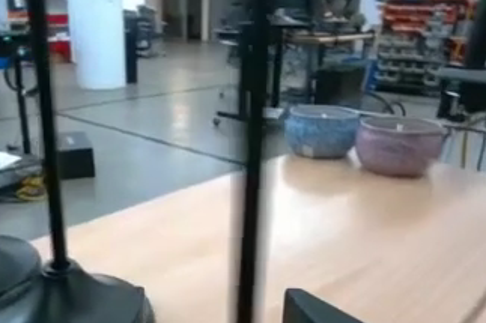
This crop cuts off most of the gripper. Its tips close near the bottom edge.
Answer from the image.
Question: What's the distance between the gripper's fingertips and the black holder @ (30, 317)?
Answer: About 9.2 cm.

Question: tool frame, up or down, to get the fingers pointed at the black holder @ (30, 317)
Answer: Down.

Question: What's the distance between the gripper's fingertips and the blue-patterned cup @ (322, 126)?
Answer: About 32.6 cm.

